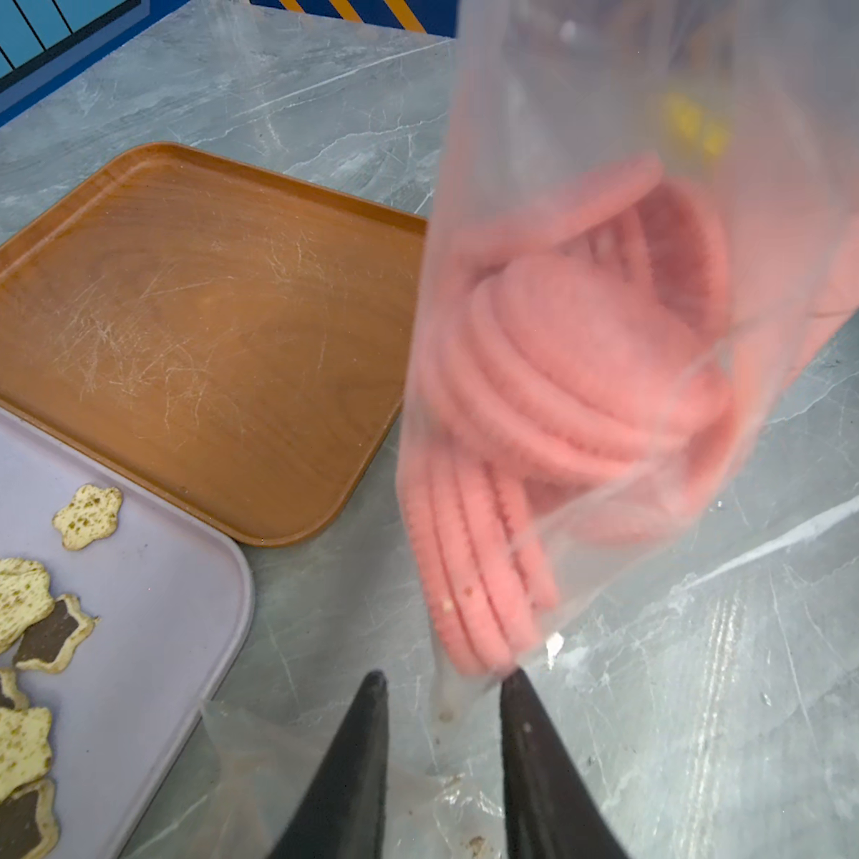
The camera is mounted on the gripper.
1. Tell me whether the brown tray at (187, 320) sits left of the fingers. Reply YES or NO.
YES
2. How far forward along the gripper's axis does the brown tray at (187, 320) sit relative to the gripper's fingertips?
234 mm
